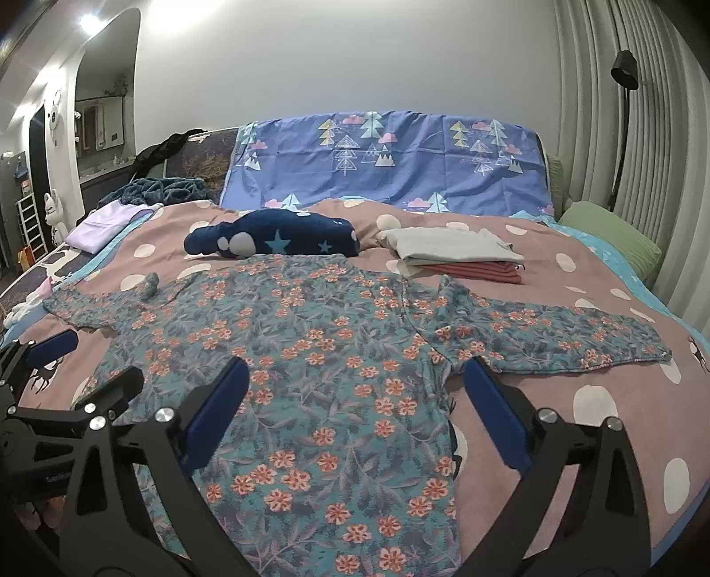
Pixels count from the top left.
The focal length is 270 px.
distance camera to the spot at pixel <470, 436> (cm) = 19.8
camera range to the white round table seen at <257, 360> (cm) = not in the image
